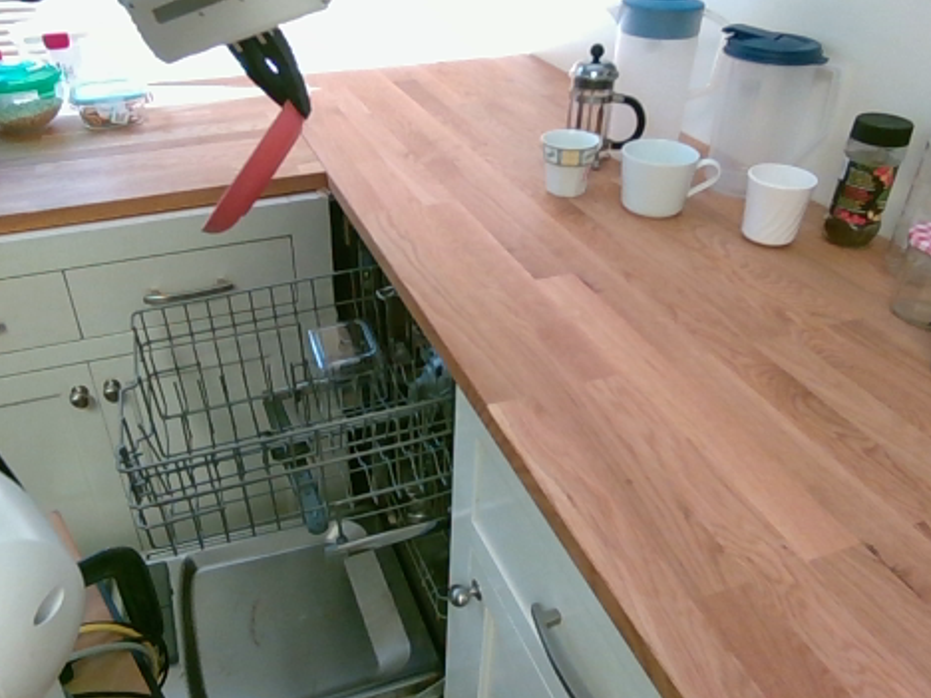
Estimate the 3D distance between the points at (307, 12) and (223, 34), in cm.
9.0
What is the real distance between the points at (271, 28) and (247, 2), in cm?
3.5
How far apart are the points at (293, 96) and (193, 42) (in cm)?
10.2
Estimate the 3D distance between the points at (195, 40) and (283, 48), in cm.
8.1
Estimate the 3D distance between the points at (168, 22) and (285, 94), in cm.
12.2
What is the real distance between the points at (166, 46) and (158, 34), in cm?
1.3
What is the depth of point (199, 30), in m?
0.711
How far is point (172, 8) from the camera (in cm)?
70.3
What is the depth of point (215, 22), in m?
0.701
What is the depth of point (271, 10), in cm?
67.8
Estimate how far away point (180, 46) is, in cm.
73.1
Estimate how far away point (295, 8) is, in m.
0.671
